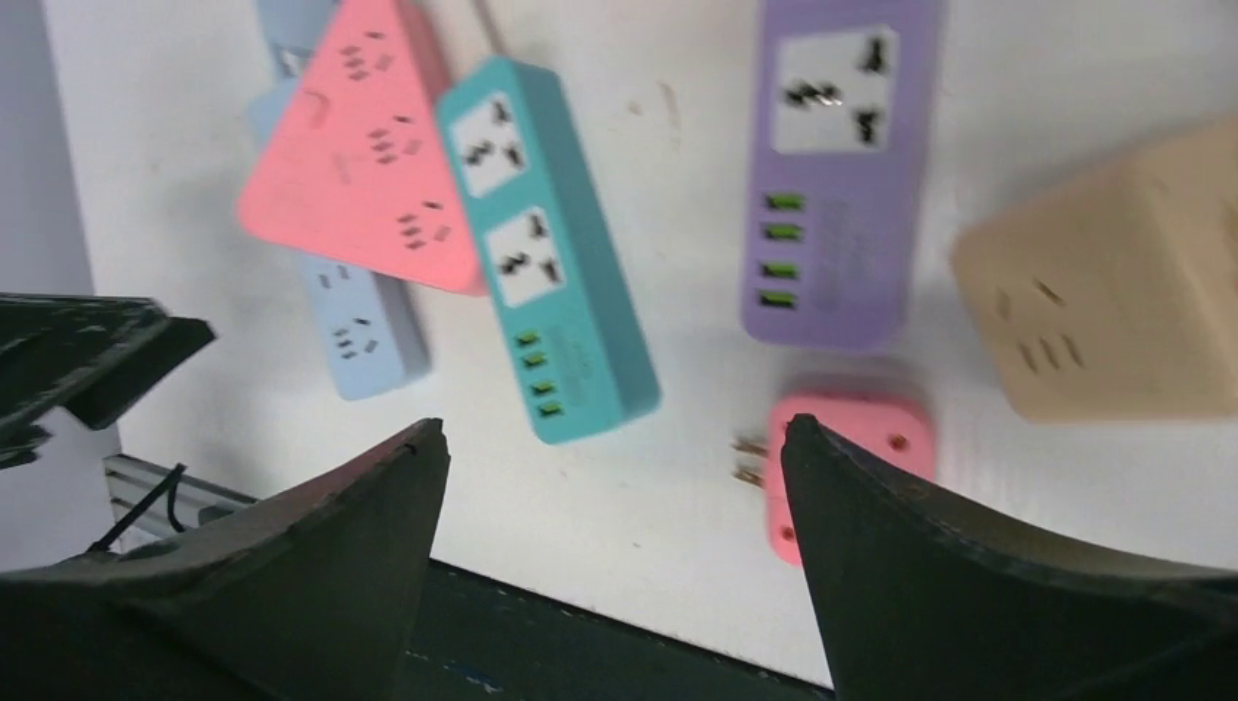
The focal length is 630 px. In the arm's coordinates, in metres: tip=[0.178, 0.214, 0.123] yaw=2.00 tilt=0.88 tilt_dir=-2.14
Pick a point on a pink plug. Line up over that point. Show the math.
Pink plug: pixel (876, 425)
Going straight down, the gripper lands at: (781, 353)
Offset right in the image ≈ 0.040 m
Offset up in the image ≈ -0.018 m
Image right, in the arm's axes = (cos(yaw), sin(yaw)) = (cos(2.00), sin(2.00)) = (-0.416, 0.909)
Image up, in the arm's axes = (-sin(yaw), cos(yaw)) = (-0.909, -0.416)
Move = offset right · image right + offset up · image up = 0.040 · (-0.416, 0.909) + (-0.018) · (-0.909, -0.416) = (0.000, 0.044) m
Goal = tip + move = (0.178, 0.214) + (0.000, 0.044) = (0.178, 0.258) m
Distance to move = √(0.000² + 0.044²) = 0.044 m
Already lined up (within 0.02 m)? 0.044 ≥ 0.02, so no
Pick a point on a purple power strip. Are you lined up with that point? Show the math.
Purple power strip: pixel (835, 175)
Going straight down, the gripper lands at: (781, 353)
Offset right in the image ≈ 0.024 m
Offset up in the image ≈ 0.063 m
Image right, in the arm's axes = (cos(yaw), sin(yaw)) = (cos(2.00), sin(2.00)) = (-0.416, 0.909)
Image up, in the arm's axes = (-sin(yaw), cos(yaw)) = (-0.909, -0.416)
Move = offset right · image right + offset up · image up = 0.024 · (-0.416, 0.909) + 0.063 · (-0.909, -0.416) = (-0.067, -0.004) m
Goal = tip + move = (0.178, 0.214) + (-0.067, -0.004) = (0.111, 0.210) m
Distance to move = √((-0.067)² + (-0.004)²) = 0.067 m
Lined up (within 0.02 m)? 0.067 ≥ 0.02, so no
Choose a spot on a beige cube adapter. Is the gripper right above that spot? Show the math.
Beige cube adapter: pixel (1124, 294)
Going straight down, the gripper lands at: (781, 353)
Offset right in the image ≈ 0.098 m
Offset up in the image ≈ 0.031 m
Image right, in the arm's axes = (cos(yaw), sin(yaw)) = (cos(2.00), sin(2.00)) = (-0.416, 0.909)
Image up, in the arm's axes = (-sin(yaw), cos(yaw)) = (-0.909, -0.416)
Move = offset right · image right + offset up · image up = 0.098 · (-0.416, 0.909) + 0.031 · (-0.909, -0.416) = (-0.069, 0.076) m
Goal = tip + move = (0.178, 0.214) + (-0.069, 0.076) = (0.109, 0.290) m
Distance to move = √((-0.069)² + 0.076²) = 0.103 m
Lined up (within 0.02 m)? 0.103 ≥ 0.02, so no
